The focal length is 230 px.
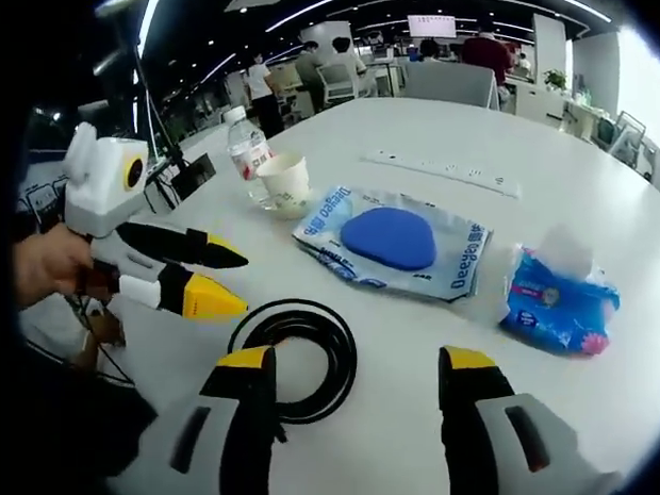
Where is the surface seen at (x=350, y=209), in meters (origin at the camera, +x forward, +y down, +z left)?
(0.296, -0.051, -0.027)

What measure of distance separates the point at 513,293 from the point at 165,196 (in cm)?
210.6

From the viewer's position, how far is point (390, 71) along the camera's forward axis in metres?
2.756

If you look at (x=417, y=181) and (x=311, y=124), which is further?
(x=311, y=124)

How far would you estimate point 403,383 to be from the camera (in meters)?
0.151

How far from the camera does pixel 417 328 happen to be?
0.181 metres

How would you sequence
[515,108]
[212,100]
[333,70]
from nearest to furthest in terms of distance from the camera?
1. [515,108]
2. [333,70]
3. [212,100]

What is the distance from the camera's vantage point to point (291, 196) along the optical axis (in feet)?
0.989

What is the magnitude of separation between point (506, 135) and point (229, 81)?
622.2 cm

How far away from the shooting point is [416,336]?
6.91 inches

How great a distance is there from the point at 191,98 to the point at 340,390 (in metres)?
6.141

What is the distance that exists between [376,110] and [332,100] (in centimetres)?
253.7

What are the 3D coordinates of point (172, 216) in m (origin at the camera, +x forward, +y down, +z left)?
(0.530, -0.088, 0.452)

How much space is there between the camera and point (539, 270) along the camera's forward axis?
13.0 centimetres

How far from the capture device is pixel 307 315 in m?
0.210

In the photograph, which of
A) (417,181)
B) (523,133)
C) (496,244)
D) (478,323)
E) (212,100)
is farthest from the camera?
(212,100)

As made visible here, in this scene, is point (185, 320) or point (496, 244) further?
point (185, 320)

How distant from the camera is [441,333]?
170 millimetres

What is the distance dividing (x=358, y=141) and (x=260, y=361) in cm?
51.7

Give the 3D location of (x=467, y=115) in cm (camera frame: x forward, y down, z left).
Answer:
(52.9, -42.5, -42.4)

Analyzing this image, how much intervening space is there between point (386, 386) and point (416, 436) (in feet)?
0.169

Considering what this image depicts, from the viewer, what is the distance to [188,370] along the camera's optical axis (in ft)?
0.667

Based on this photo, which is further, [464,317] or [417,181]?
[417,181]
